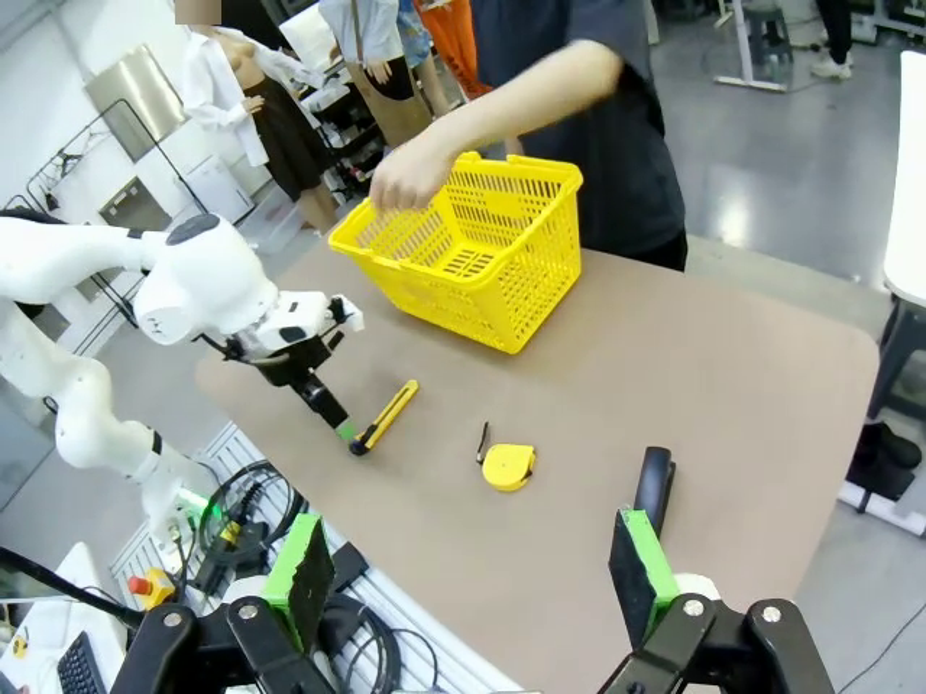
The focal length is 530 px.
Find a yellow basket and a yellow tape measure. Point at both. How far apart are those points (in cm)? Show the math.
Yellow basket: at (470, 247), depth ≈ 96.8 cm
Yellow tape measure: at (508, 466), depth ≈ 63.1 cm
Gap across the image ≈ 34.1 cm
Depth gap = 96.8 − 63.1 = 33.7 cm
Distance = √(gap across the image² + depth gap²) = √(34.1² + 33.7²) = 47.9 cm
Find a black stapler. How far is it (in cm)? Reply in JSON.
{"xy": [656, 487], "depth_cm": 51.2}
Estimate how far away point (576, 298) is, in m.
0.797
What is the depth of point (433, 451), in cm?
71.6
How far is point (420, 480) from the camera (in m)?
0.695
